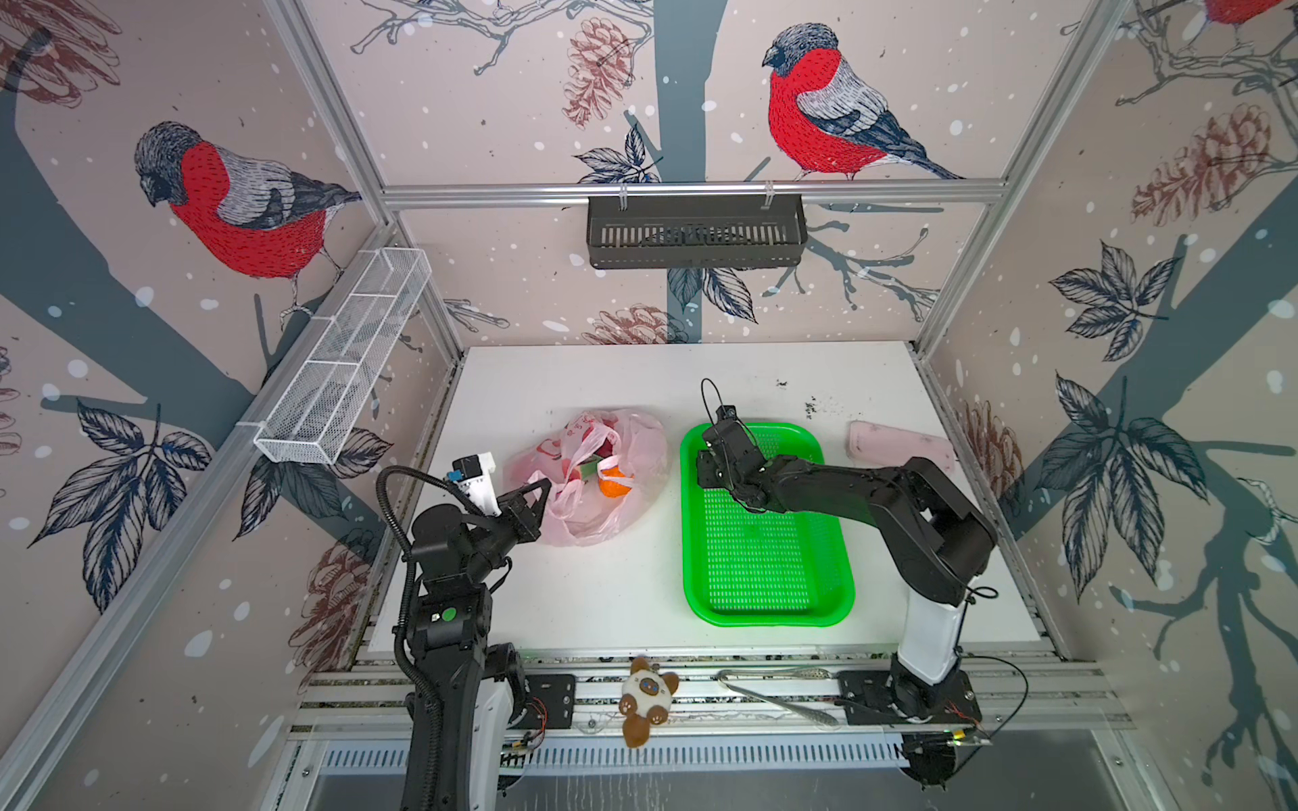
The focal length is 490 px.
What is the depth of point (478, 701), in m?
0.606
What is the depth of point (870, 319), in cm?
124.2
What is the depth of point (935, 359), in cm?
127.5
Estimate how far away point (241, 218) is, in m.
0.677
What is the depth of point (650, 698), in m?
0.724
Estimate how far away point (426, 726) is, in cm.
47.6
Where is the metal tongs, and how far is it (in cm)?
(813, 674), 77.1 cm
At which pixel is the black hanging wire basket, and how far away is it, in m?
(624, 232), 0.974 m
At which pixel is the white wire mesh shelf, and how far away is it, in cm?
(372, 309), 88.9 cm
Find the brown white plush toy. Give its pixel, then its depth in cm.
(648, 693), 72.5 cm
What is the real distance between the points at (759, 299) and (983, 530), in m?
0.789
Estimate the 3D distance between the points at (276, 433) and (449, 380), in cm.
59.3
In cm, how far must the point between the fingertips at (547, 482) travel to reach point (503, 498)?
8.6
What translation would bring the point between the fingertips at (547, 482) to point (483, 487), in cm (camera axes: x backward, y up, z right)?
9.2, 1.0, -6.7
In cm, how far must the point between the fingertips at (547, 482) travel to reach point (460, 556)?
19.4
